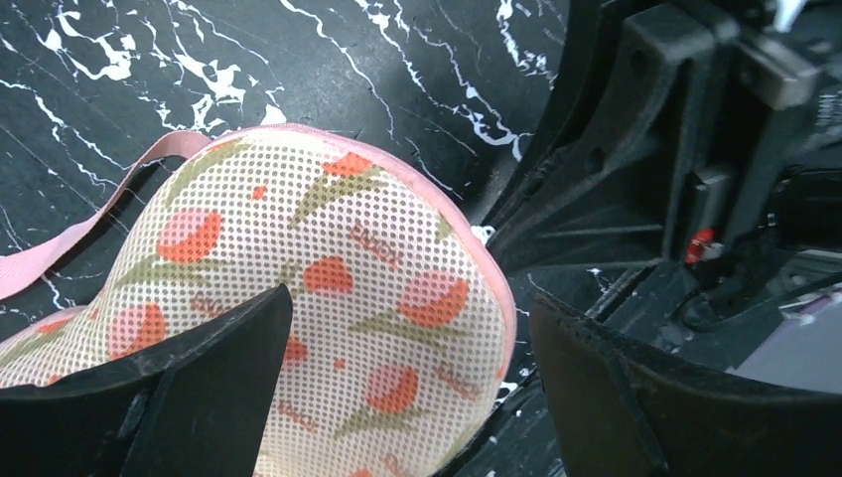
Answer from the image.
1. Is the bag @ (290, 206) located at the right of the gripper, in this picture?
no
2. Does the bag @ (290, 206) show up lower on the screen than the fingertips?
no
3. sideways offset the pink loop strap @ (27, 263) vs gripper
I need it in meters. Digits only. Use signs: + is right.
-0.203
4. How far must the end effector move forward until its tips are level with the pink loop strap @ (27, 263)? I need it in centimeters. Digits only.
5.3
